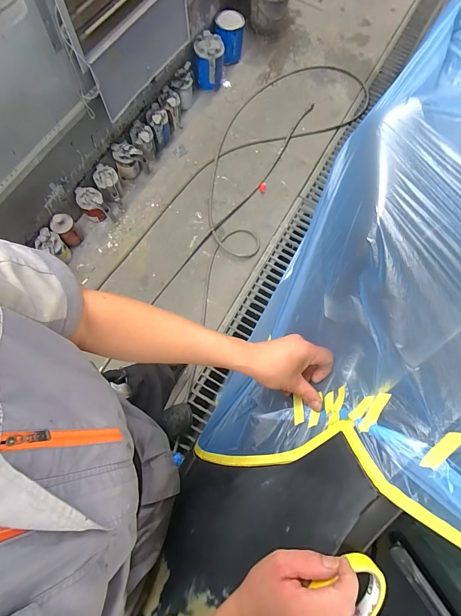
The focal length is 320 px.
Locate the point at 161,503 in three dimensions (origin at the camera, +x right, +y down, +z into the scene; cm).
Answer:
(-9.8, 27.8, 45.6)

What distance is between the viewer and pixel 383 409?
0.363 meters

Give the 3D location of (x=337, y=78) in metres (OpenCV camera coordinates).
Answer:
(0.646, -1.380, 1.927)

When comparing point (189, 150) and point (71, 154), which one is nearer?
point (71, 154)

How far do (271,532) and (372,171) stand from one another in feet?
1.510

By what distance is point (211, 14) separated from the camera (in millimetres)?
1863

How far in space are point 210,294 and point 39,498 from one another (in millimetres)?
1341

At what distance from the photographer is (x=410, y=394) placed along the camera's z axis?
0.345 m

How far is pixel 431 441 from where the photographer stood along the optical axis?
0.322 m

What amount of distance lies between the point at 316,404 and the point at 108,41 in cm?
156.1

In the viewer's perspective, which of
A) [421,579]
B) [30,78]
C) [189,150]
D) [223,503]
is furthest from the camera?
[189,150]

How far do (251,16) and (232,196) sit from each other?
4.088ft

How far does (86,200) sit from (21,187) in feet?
0.948

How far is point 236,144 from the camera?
5.914ft

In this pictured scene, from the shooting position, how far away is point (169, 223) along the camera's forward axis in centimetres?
163.8

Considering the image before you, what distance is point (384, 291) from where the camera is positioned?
1.140ft

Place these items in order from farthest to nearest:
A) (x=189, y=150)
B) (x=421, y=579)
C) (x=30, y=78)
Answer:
(x=189, y=150), (x=30, y=78), (x=421, y=579)

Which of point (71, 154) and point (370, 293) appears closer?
point (370, 293)

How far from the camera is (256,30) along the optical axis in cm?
204.6

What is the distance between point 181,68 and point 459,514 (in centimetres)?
211.4

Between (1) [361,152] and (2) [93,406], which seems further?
(1) [361,152]

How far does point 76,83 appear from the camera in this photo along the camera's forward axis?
122.1cm

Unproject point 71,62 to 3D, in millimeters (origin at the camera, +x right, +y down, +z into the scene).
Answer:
(-586, -904, 1179)
